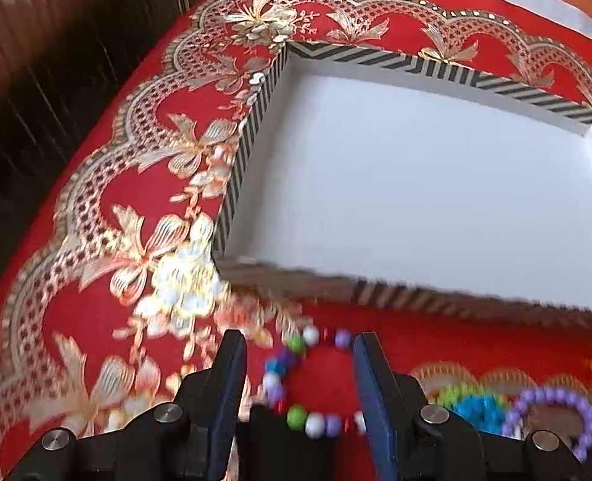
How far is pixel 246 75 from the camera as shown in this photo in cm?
34.1

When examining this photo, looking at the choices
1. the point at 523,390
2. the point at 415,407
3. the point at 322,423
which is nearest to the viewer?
the point at 415,407

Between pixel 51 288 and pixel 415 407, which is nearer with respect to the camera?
pixel 415 407

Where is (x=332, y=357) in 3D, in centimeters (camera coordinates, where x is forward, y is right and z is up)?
(20.6, 2.0, -6.6)

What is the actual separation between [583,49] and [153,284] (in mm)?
575

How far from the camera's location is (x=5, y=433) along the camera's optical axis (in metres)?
0.17

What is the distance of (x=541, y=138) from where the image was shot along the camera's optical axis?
0.30 meters

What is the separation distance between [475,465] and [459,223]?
0.704 ft

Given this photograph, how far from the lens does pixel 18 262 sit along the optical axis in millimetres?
236

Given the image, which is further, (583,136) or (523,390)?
(583,136)

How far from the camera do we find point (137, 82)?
34.4cm

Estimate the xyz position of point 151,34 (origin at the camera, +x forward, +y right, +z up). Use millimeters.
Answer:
(538, -241, 346)

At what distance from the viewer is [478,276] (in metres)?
0.23

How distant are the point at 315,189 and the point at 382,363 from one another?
0.18 metres

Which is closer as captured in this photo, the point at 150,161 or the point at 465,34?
the point at 150,161

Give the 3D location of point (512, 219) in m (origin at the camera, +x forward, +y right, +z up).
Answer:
(0.252, 0.162, 0.017)

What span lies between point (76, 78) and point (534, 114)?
54.0cm

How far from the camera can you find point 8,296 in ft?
0.73

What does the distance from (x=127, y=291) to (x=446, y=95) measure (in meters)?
0.32

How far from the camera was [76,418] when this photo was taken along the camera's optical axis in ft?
0.60

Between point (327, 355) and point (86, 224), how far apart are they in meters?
0.20

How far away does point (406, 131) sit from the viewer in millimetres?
296

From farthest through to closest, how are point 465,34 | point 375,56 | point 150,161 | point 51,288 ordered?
point 465,34
point 375,56
point 150,161
point 51,288
